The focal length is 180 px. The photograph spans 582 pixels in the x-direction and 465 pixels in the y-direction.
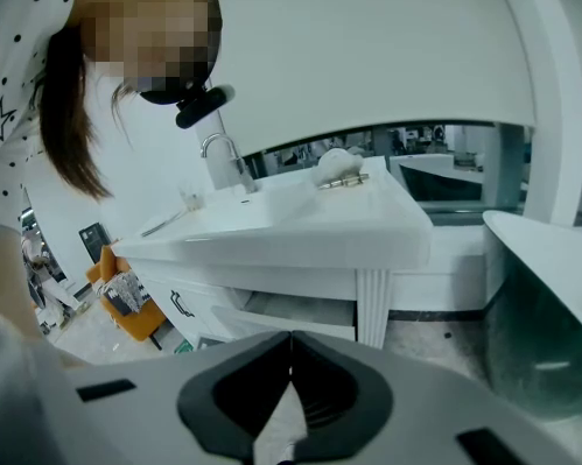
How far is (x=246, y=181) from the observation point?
660 mm

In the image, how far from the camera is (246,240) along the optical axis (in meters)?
0.222

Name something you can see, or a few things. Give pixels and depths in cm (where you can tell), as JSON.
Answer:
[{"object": "orange chair", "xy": [144, 324], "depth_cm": 88.6}, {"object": "sink", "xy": [267, 229]}, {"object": "white-rimmed glass panel", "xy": [561, 303]}, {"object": "drawer", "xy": [297, 312]}, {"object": "curved tap", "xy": [245, 177], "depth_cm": 64.7}]

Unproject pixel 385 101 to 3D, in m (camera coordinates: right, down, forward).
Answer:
(0.373, -0.528, 0.567)

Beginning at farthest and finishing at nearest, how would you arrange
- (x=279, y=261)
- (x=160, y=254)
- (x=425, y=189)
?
(x=425, y=189) → (x=160, y=254) → (x=279, y=261)

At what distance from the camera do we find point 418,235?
14.1 cm

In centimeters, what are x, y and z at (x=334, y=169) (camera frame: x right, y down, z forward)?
(12.0, -17.7, 47.2)

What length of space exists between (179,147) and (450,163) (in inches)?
135.85

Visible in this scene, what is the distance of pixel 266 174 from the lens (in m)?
1.251

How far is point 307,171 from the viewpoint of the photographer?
2.111 feet

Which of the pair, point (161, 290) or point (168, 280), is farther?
point (161, 290)

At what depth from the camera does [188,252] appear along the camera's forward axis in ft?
0.950

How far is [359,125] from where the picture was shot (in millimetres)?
649

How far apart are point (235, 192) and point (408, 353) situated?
112.8cm

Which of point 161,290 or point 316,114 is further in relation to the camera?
point 316,114

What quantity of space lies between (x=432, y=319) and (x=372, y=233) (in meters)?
1.001

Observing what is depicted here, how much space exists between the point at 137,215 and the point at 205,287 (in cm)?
158.1

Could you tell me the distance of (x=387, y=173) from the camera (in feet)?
1.499
